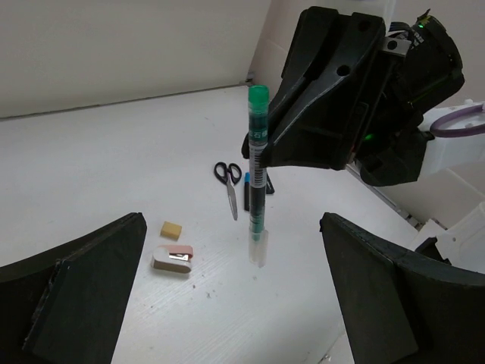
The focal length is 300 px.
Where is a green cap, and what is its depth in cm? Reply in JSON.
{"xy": [258, 92], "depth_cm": 13.4}
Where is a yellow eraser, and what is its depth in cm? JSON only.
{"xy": [170, 230], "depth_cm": 51.4}
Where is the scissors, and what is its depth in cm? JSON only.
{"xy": [231, 172], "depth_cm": 67.4}
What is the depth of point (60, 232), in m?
0.46
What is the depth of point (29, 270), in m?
0.08
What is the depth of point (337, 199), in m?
0.74
